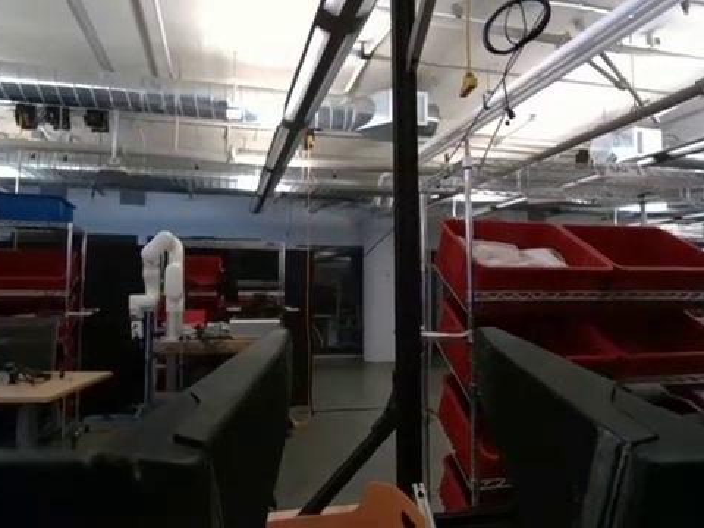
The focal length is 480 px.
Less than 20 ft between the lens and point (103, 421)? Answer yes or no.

yes

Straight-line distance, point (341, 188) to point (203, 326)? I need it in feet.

9.3 ft

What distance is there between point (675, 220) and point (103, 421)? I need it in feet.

18.0 ft

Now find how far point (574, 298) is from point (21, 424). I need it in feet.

8.9 ft

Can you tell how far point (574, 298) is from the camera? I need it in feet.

5.8 ft

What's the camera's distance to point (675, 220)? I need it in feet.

15.9 ft

